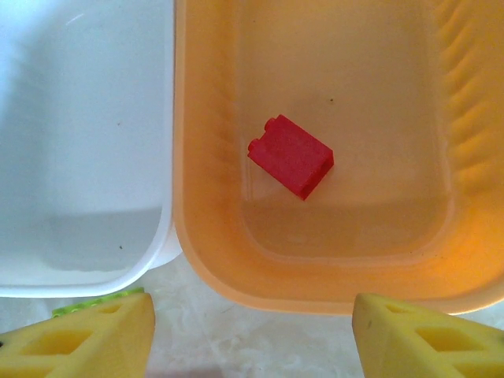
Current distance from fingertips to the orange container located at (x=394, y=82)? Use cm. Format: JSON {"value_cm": 17.5}
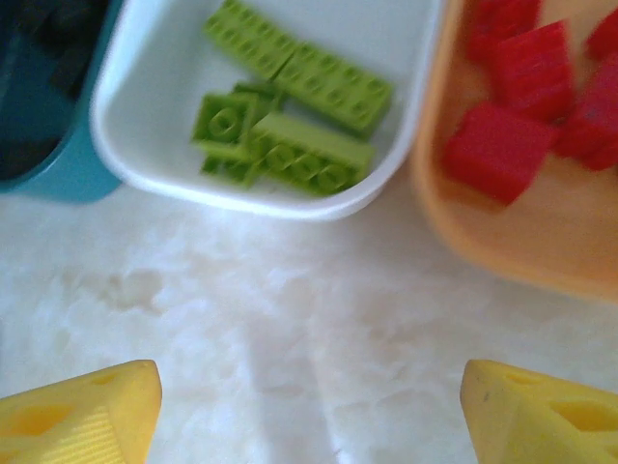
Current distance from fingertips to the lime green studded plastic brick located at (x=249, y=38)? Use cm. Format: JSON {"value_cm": 21.4}
